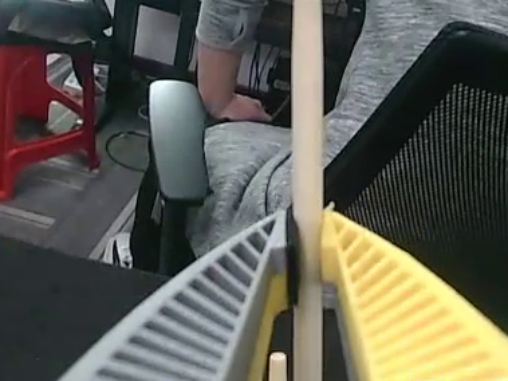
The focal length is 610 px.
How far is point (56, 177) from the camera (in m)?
1.552
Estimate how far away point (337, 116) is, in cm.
72.6
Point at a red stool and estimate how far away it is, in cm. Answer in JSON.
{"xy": [14, 89], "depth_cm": 140.3}
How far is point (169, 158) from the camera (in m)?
0.680
